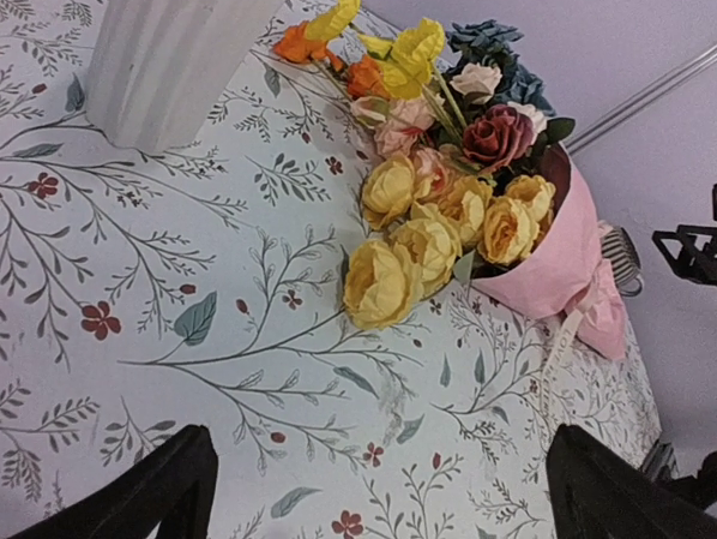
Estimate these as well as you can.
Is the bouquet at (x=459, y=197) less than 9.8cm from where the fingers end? nope
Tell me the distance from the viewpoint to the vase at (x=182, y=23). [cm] 13.9cm
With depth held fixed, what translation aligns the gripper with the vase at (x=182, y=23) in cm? left: 8.3cm, up: 11.1cm
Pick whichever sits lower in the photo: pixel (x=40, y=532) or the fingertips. pixel (x=40, y=532)
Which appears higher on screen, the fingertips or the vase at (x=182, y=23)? the vase at (x=182, y=23)
